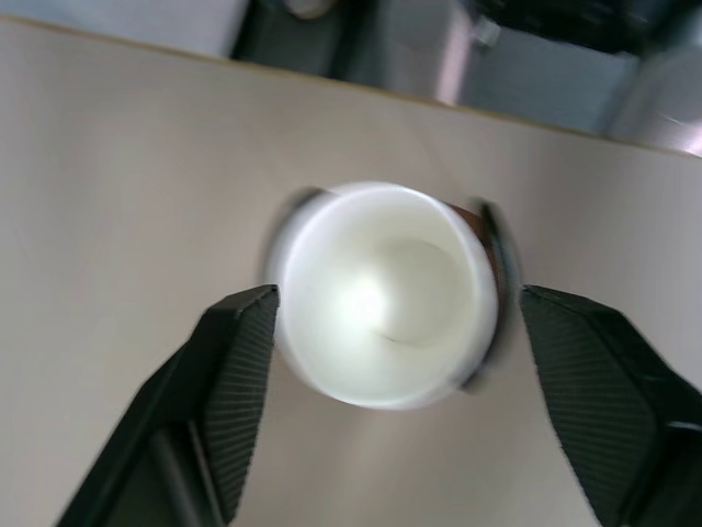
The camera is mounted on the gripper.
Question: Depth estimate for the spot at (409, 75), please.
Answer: It's 16.8 inches away.

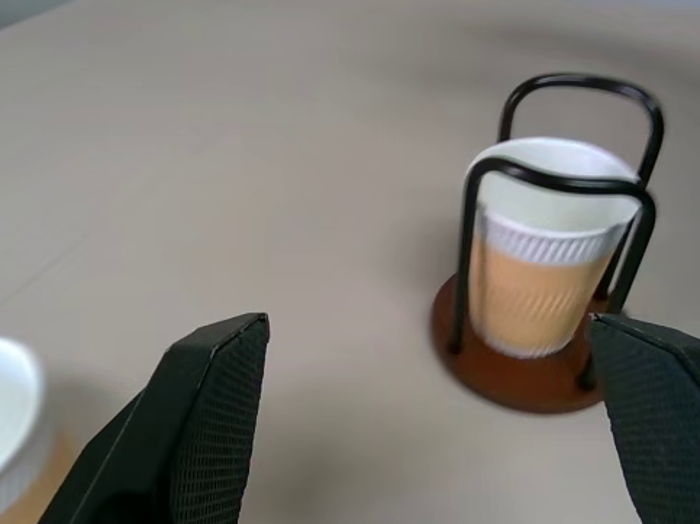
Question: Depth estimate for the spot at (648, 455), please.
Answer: It's 3.1 inches away.

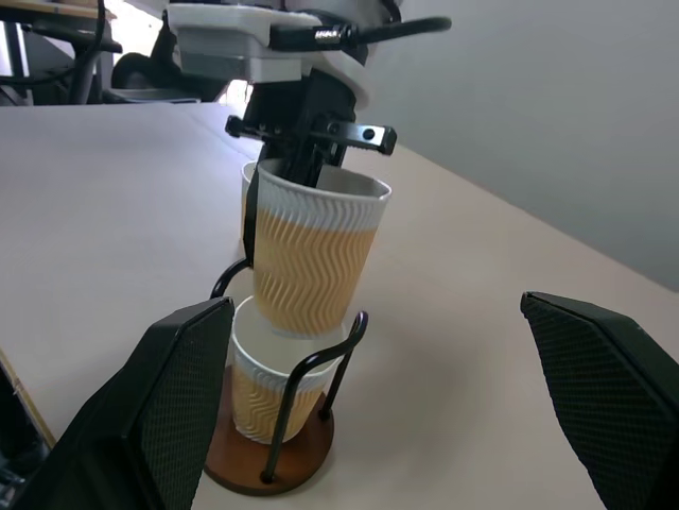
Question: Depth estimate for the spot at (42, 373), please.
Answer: It's 11.4 inches away.

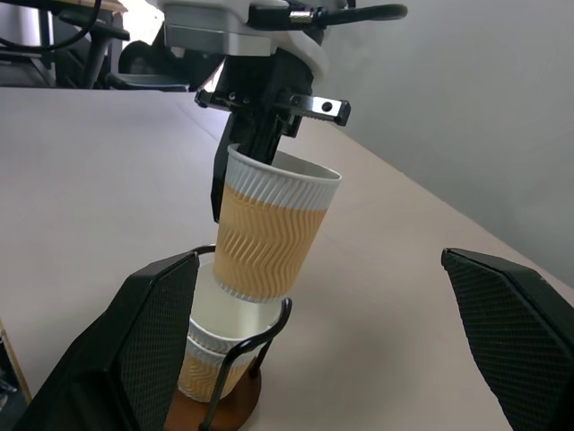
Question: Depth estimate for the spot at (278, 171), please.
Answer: It's 7.3 inches away.

